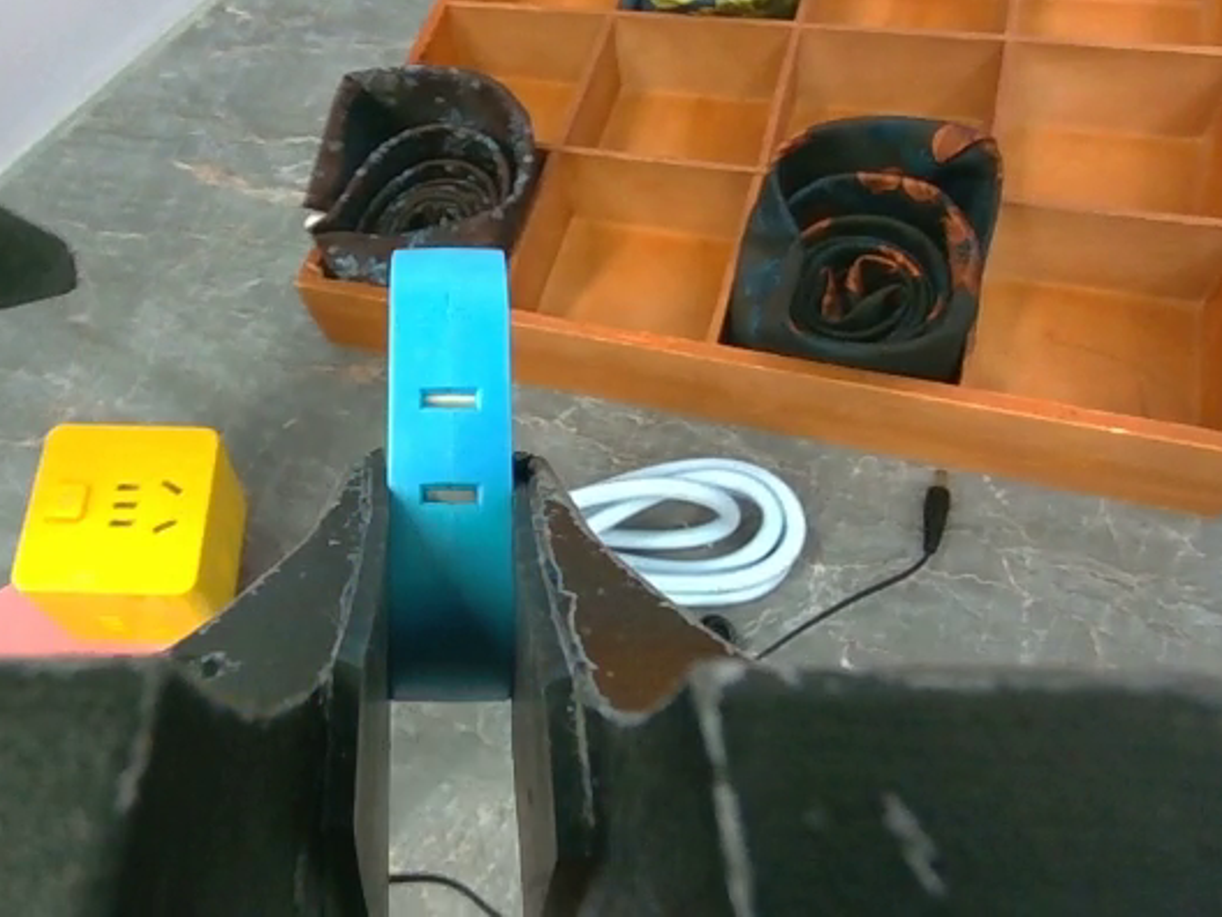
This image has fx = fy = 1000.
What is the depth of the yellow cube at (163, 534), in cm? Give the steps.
Real size ≈ 7.1 cm
Endpoints: (23, 530), (240, 537)
Size in the image = √((240 − 23)² + (537 − 530)²) = 217 px
Depth = focal length × real size / size in the image = 1000 × 7.1 / 217 = 32.7 cm
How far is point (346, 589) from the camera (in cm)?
9.4
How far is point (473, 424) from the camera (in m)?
0.130
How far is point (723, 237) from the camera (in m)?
0.432
